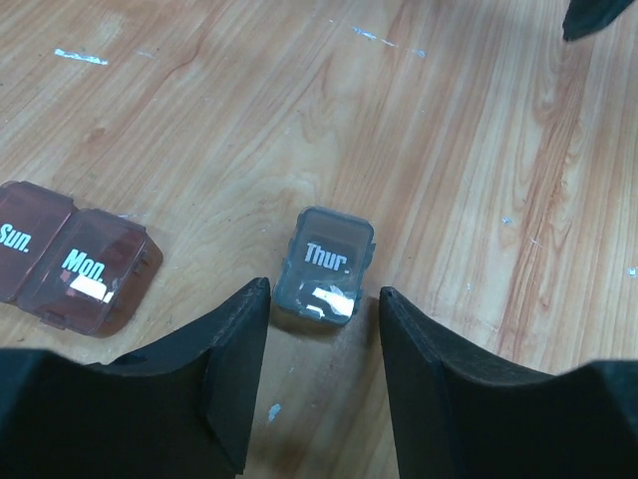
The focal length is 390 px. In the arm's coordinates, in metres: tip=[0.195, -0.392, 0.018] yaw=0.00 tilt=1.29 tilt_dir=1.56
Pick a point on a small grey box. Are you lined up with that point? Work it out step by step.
Small grey box: pixel (331, 248)
Where the gripper would land if lowered vertically: (323, 291)
Error right in the picture ≈ 0.002 m
Error up in the picture ≈ 0.010 m
Picture right, in the arm's axes = (cos(yaw), sin(yaw)) = (cos(0.00), sin(0.00)) = (1.000, 0.000)
Picture up, in the arm's axes = (-sin(yaw), cos(yaw)) = (0.000, 1.000)
Move = error right × picture right + error up × picture up = 0.002 × (1.000, 0.000) + 0.010 × (0.000, 1.000) = (0.002, 0.010) m
New position = tip + move = (0.195, -0.392) + (0.002, 0.010) = (0.197, -0.382) m
Distance to move = √(0.002² + 0.010²) = 0.010 m
Lined up (within 0.02 m)? 0.010 < 0.02, so yes
